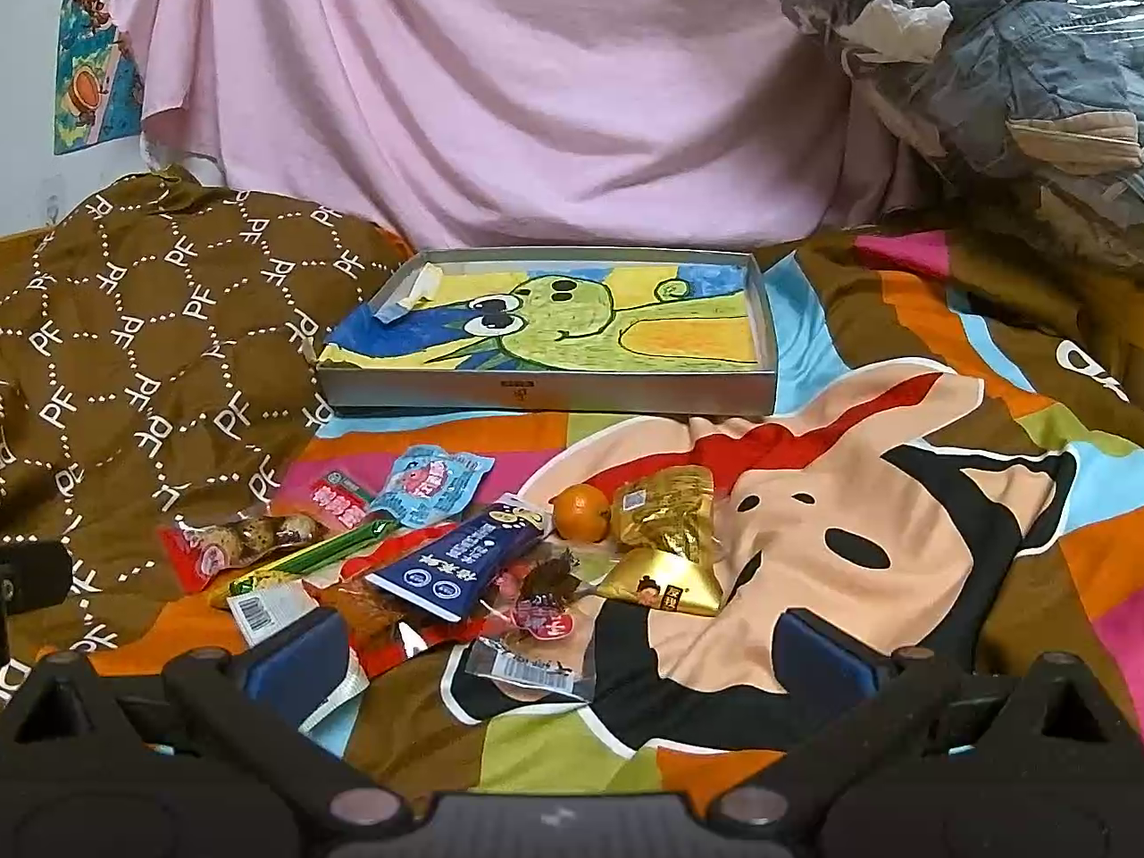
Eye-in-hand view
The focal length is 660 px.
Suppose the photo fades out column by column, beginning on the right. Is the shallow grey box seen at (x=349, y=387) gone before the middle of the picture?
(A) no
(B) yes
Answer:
A
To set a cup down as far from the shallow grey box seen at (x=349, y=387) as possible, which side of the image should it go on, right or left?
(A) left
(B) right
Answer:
B
